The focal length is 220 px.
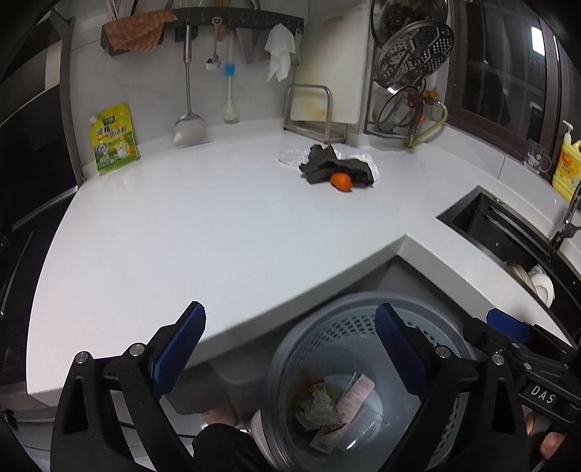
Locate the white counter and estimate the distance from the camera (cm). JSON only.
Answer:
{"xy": [218, 225], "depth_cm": 25.4}

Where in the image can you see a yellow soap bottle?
[567, 163]

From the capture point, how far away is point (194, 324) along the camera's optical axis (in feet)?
0.310

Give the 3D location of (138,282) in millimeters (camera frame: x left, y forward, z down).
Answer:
(149, 178, 38)

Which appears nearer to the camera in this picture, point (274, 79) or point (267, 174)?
point (267, 174)

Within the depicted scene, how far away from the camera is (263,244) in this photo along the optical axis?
0.761 ft

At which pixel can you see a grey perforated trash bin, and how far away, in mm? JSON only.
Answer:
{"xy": [345, 323], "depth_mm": 285}

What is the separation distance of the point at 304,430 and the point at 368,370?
0.170m

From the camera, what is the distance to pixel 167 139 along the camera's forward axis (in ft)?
1.668

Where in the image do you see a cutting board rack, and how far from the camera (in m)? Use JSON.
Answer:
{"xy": [329, 115], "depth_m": 0.515}

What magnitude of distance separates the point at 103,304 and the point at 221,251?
0.138m

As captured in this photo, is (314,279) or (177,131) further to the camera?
(177,131)

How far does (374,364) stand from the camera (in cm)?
34.8

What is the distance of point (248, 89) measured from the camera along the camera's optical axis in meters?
0.557

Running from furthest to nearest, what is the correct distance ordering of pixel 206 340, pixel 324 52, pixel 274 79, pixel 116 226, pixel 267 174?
1. pixel 274 79
2. pixel 324 52
3. pixel 267 174
4. pixel 116 226
5. pixel 206 340

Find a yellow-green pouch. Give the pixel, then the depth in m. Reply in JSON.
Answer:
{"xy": [113, 140], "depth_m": 0.401}

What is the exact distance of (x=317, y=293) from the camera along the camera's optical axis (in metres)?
0.204

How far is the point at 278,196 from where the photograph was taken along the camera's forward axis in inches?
12.36

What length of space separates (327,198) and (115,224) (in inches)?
12.54

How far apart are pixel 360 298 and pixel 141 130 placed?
2.147 ft

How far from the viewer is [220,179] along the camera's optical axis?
0.357 meters

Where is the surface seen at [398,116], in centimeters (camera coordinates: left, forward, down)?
(-32.9, 54.4, -38.9)

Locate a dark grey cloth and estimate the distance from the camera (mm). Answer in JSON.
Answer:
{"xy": [327, 163], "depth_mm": 330}
